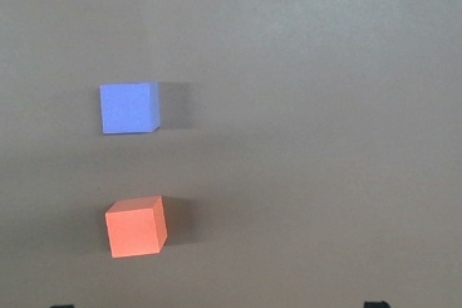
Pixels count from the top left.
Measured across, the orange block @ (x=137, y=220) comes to 7 cm.
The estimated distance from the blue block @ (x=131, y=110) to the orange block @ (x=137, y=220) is 14 cm.
